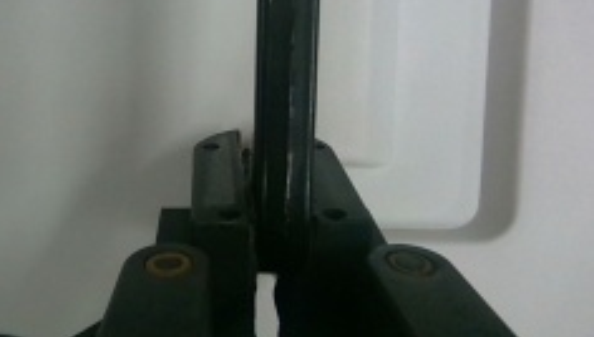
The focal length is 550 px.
Of the surface at (117,255) and the surface at (112,328), which is a longer way from the camera?
=> the surface at (117,255)
Estimate depth: the surface at (174,197). (Unit: centimetres)
=> 14.3 cm
How long would a straight line from the surface at (174,197) to the surface at (117,255) be (centimetres)?
=> 2.2 cm
What's the distance to the surface at (124,242) from the camera position (centimetres)?
=> 14.2 cm
Now find how far the surface at (124,242) is from the surface at (112,328). (Unit: centimetres)
=> 8.6 cm
